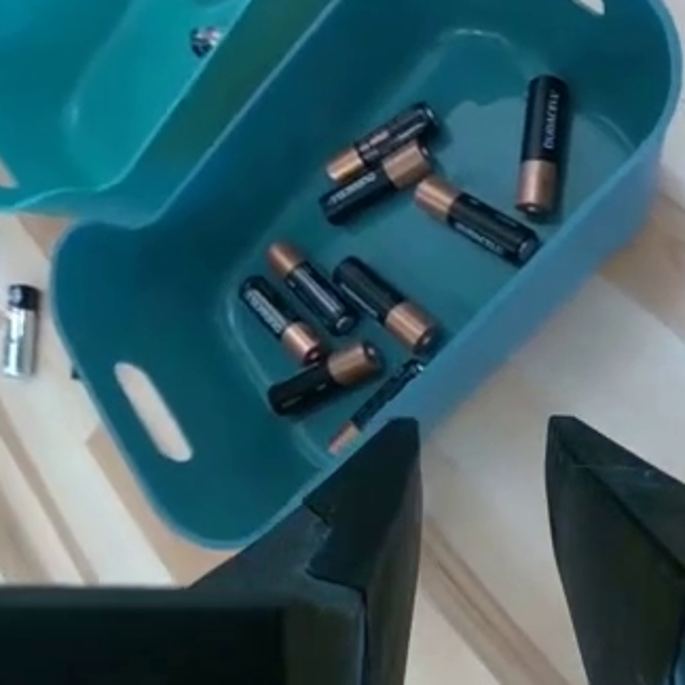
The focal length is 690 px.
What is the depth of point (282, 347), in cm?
29.3
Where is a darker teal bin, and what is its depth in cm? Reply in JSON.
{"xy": [449, 22], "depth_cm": 27.3}
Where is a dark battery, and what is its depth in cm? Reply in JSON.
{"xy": [349, 368], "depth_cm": 26.8}
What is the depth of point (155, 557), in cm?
31.5
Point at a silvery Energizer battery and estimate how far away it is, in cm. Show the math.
Location: (26, 297)
Endpoints: (17, 377), (23, 284)
Size in the image = √((23 − 17)² + (377 − 284)²) = 93 px
True size ≈ 5.0 cm
Depth = focal length × true size / size in the image = 690 × 5.0 / 93 = 37.1 cm
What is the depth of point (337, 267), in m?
0.278
